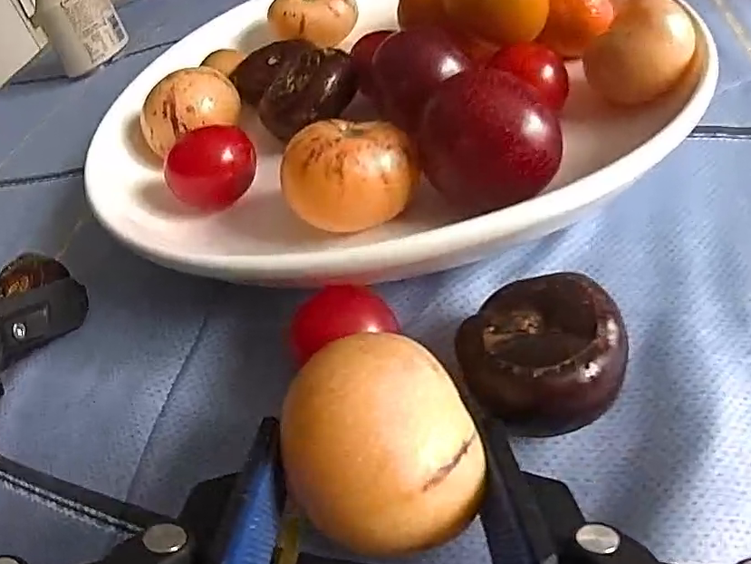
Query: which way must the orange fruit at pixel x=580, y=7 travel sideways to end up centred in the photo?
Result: left
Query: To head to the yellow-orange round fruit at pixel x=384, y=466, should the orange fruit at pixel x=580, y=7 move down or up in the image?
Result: down
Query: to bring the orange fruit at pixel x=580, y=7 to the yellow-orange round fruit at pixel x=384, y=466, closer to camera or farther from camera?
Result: closer
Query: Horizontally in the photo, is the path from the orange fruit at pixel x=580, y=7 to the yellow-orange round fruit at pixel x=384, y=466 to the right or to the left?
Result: left
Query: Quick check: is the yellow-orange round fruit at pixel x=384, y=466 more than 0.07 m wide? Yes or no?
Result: no
